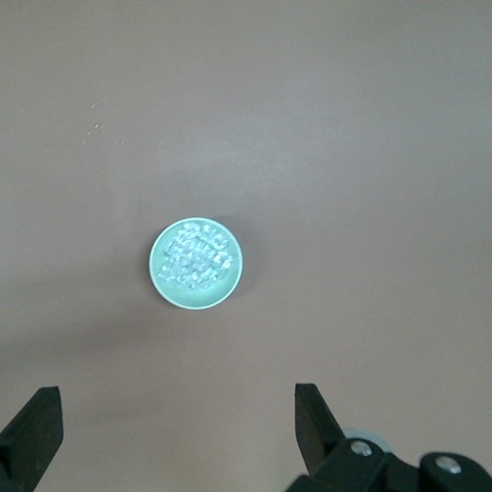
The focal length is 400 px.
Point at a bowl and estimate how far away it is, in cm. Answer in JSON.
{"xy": [195, 303], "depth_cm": 58.6}
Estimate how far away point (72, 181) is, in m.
0.604
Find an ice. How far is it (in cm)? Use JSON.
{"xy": [195, 257], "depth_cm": 59.6}
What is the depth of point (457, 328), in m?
0.662
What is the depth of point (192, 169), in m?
0.611
